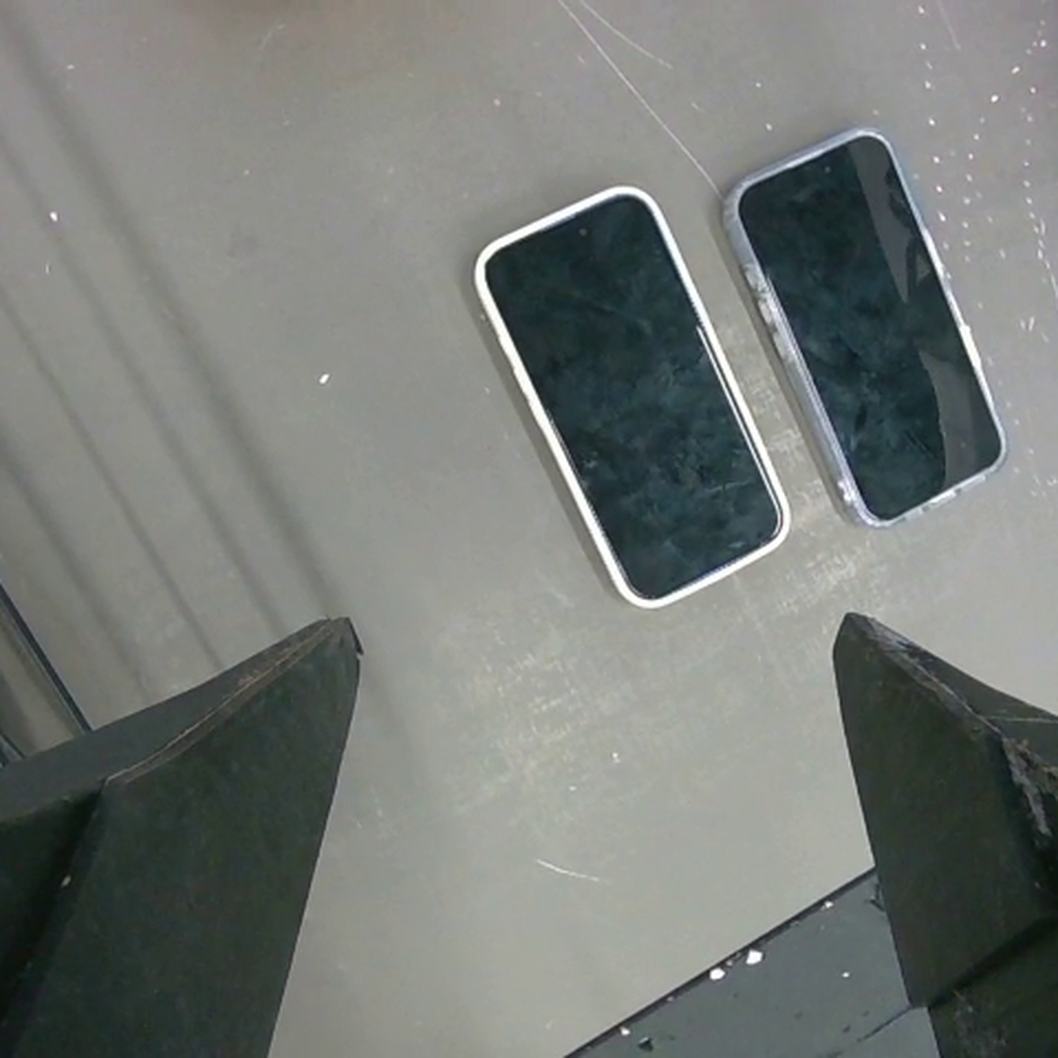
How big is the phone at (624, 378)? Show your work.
Actual span: about 15.2 cm
Endpoints: (552, 213), (714, 581)
Span in pixels = sqrt((714 - 552)^2 + (581 - 213)^2) = 402 px
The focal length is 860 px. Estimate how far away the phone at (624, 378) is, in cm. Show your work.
Depth = focal length * actual span / span in pixels = 860 * 15.2 / 402 = 32.5 cm
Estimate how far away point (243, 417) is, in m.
0.315
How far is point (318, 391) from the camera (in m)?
0.319
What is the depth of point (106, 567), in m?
0.310
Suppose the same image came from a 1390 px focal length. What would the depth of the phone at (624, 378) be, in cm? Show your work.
Depth = focal length * actual span / span in pixels = 1390 * 15.2 / 402 = 52.6 cm
